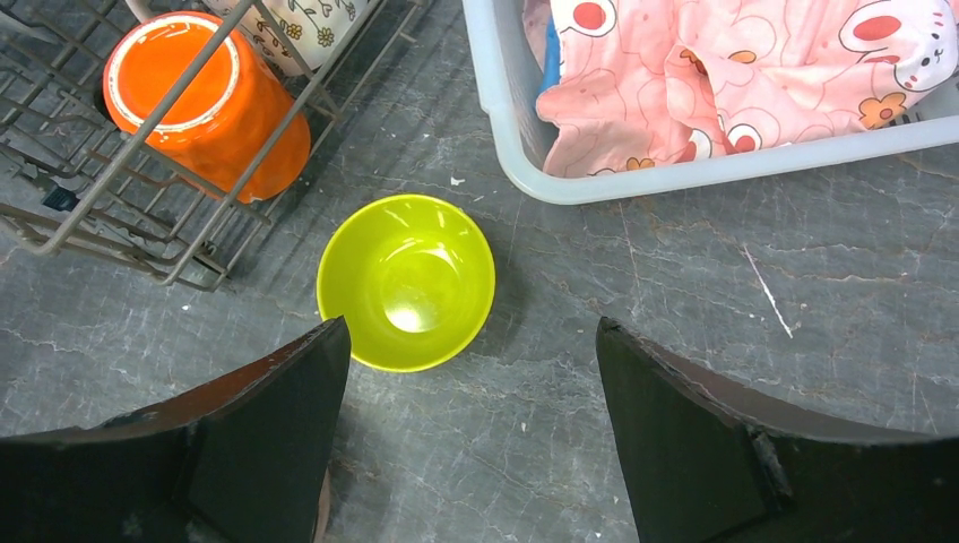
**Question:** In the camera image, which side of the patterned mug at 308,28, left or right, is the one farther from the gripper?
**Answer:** left

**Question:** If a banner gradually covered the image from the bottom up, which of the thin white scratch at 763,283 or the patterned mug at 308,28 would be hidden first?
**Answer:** the thin white scratch

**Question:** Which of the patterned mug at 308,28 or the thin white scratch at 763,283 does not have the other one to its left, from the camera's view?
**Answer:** the patterned mug

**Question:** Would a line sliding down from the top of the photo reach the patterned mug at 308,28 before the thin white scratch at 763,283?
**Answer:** yes

